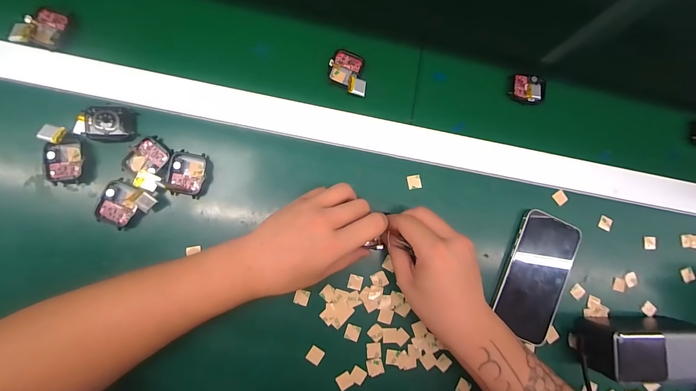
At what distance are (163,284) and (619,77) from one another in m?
1.02

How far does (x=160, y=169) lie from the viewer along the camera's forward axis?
0.32 metres

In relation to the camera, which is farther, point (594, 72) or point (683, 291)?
point (594, 72)

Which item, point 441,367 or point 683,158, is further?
point 683,158

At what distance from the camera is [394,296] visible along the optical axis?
0.34 meters

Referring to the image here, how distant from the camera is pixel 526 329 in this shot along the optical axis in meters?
0.35

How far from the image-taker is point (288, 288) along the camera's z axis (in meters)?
0.28

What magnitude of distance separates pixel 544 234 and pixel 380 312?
0.21m

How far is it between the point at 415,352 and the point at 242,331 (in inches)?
7.47

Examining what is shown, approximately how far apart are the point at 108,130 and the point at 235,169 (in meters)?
0.33

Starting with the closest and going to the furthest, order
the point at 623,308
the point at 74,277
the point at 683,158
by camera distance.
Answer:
the point at 74,277 → the point at 623,308 → the point at 683,158

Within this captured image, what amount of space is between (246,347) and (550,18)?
1013mm

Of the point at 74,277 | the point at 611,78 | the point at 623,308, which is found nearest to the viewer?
the point at 74,277

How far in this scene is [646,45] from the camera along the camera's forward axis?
695 millimetres

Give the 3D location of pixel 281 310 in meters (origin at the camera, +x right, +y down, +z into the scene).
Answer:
(-0.072, 0.124, 0.325)

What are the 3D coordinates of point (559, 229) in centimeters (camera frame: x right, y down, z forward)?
(25.1, 4.0, 35.9)

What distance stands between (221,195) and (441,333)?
52.1cm

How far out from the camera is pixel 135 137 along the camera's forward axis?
1.048ft

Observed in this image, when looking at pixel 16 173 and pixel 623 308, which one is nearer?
pixel 16 173

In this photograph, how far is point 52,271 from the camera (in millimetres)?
309

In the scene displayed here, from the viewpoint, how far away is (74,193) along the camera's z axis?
1.029ft

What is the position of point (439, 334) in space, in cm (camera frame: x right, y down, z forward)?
(8.4, 12.7, 27.5)

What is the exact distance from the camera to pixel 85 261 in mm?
307
